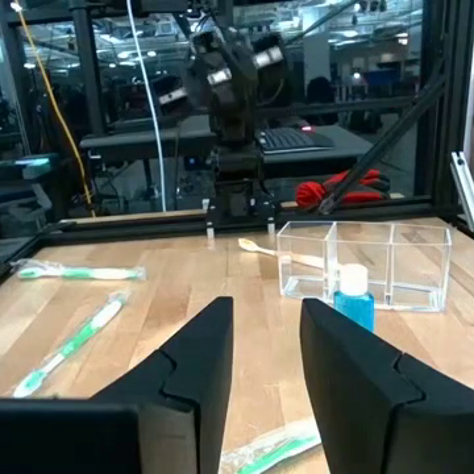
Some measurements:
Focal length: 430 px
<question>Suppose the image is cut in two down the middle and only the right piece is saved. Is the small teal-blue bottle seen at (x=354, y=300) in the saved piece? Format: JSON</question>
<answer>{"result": "yes"}</answer>
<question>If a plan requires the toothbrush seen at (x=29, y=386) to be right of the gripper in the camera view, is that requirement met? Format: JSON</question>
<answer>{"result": "no"}</answer>
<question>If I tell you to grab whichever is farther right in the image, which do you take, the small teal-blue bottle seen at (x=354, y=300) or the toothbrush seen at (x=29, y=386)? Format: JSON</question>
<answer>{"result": "the small teal-blue bottle"}</answer>
